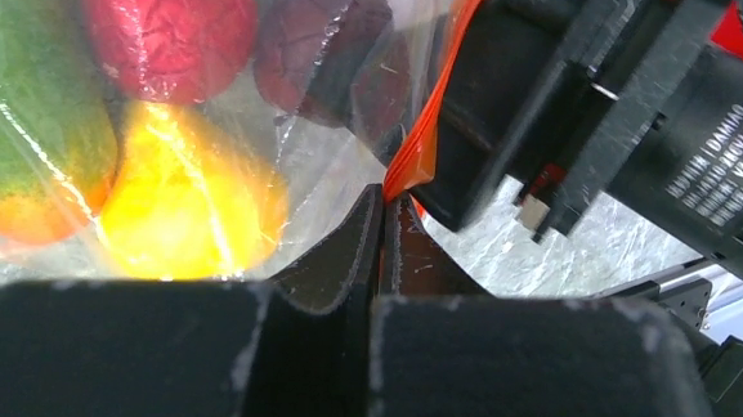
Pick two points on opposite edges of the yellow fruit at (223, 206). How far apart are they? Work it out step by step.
Real span ≈ 7.0 cm
Edges: (116, 181), (284, 221)
Span in pixels = √((284 - 116)² + (221 - 181)²) = 173 px
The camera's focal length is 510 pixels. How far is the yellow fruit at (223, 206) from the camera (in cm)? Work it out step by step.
Distance from the camera = focal length × real span / span in pixels = 510 × 7.0 / 173 = 20.6 cm
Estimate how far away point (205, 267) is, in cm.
20.9
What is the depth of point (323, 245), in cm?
9.7
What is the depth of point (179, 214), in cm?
20.0
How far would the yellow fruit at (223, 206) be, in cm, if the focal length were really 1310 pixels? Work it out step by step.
Distance from the camera = focal length × real span / span in pixels = 1310 × 7.0 / 173 = 53.0 cm
